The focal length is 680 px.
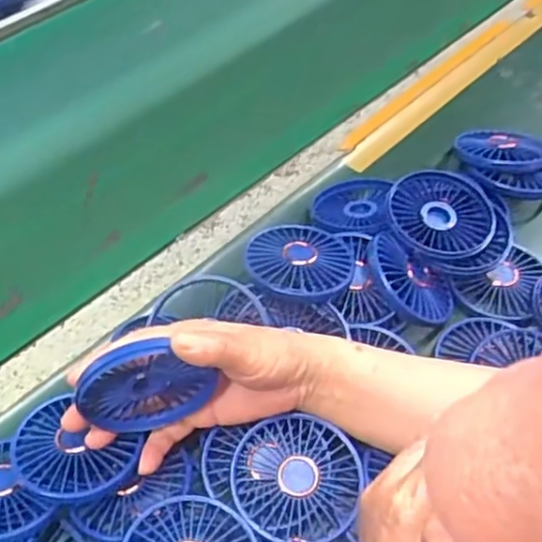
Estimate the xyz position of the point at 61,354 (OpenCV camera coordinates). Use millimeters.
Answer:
(-166, 66, 528)

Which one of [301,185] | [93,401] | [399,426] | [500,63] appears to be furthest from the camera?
[500,63]

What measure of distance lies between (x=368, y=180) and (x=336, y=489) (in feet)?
1.042

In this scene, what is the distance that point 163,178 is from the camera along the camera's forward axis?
2.268ft

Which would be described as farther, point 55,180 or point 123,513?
point 55,180

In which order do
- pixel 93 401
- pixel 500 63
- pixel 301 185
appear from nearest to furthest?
1. pixel 93 401
2. pixel 301 185
3. pixel 500 63

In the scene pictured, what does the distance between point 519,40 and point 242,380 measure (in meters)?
0.626

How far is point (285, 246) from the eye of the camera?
0.547 metres

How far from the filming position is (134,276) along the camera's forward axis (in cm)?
57.8

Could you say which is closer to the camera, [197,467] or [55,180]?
[197,467]

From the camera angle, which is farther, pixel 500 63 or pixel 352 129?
pixel 500 63

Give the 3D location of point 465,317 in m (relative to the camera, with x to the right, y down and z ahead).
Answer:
(0.159, 0.039, 0.576)

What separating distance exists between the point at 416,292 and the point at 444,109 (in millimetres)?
280

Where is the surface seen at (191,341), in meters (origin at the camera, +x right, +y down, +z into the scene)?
(-0.045, 0.040, 0.380)

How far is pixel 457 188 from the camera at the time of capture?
23.83 inches

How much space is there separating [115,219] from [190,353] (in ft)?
1.063

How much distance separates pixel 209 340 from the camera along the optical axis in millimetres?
390

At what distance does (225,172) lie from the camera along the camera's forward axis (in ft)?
2.347

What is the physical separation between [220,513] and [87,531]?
0.296ft

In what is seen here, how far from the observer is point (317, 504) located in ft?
1.464

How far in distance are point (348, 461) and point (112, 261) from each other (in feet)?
1.036

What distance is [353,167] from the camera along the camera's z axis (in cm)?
68.6

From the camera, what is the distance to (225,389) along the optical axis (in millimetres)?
445
